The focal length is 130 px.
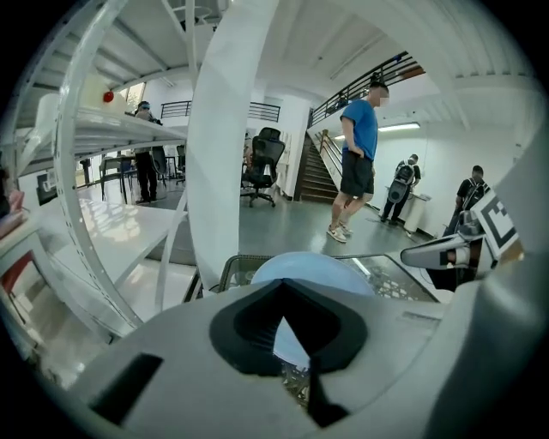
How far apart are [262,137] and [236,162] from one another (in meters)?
1.201

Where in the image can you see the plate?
(318, 268)

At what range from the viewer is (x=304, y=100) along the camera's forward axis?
183.60 inches

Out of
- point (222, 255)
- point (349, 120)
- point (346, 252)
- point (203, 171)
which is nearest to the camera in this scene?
point (203, 171)

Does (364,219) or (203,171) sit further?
(364,219)

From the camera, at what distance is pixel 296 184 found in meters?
2.508

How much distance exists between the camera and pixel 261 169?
5.720 feet

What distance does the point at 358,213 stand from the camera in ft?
8.236

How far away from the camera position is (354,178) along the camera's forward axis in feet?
3.334

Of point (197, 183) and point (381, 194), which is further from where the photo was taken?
point (381, 194)

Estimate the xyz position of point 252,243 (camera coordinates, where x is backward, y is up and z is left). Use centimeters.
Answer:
(-108.2, -24.0, 22.8)

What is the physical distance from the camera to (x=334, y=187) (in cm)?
327.2

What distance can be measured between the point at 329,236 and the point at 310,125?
5.839 m

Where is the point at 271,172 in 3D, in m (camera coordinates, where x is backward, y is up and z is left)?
(-1.828, 0.625, 0.112)

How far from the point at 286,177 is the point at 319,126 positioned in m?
3.236

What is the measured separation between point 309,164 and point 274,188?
4.100 ft

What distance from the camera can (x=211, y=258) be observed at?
0.635 metres

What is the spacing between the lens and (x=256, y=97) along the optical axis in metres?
4.365
